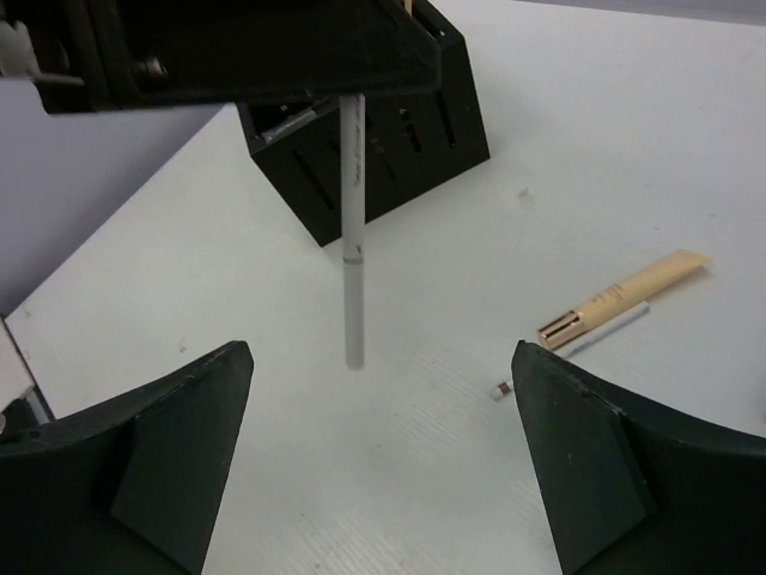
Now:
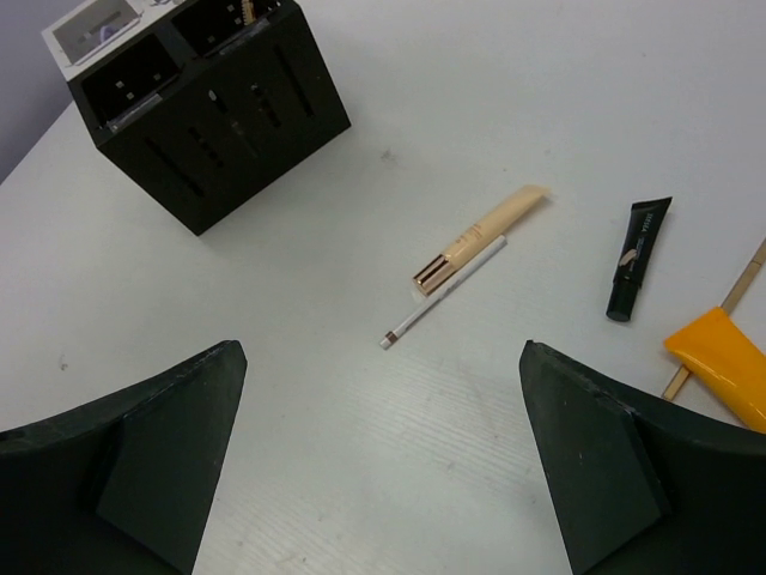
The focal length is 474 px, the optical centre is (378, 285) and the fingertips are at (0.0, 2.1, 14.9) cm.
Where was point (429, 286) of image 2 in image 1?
[554, 343]
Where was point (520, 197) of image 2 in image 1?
[673, 262]
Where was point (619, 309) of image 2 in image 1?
out of view
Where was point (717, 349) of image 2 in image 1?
out of view
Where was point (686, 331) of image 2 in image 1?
out of view
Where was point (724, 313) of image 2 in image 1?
out of view
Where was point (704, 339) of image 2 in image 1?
out of view
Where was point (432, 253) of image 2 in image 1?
[563, 308]
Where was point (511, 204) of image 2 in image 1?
[662, 269]
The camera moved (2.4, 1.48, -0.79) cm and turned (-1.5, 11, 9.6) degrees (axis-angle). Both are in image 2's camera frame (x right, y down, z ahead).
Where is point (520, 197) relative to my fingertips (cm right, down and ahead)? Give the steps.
Same point in image 1: (673, 262)
Lens distortion: small, but there's too little parallax to triangulate reliably
Depth by eye ≈ 36.7 cm
Right of the camera = (x - centre x) · depth / focal length = (520 - 378) · 36.7 / 474 = 11.0 cm
Down from the camera = (y - centre y) · depth / focal length = (197 - 285) · 36.7 / 474 = -6.8 cm
Offset = (right, down, depth) - fingertips = (11.0, -6.8, 36.7) - (0.0, 2.1, 14.9) = (11.0, -8.9, 21.8) cm
Between the fingers? no
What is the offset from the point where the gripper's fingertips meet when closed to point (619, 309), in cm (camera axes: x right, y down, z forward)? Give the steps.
Same point in image 1: out of view, so can't triangulate
Depth by eye ≈ 30.8 cm
Right of the camera = (x - centre x) · depth / focal length = (619 - 378) · 30.8 / 474 = 15.7 cm
Down from the camera = (y - centre y) · depth / focal length = (309 - 285) · 30.8 / 474 = 1.6 cm
Offset = (right, down, depth) - fingertips = (15.7, 1.6, 30.8) - (0.0, 2.1, 14.9) = (15.7, -0.5, 15.9) cm
Between the fingers? no
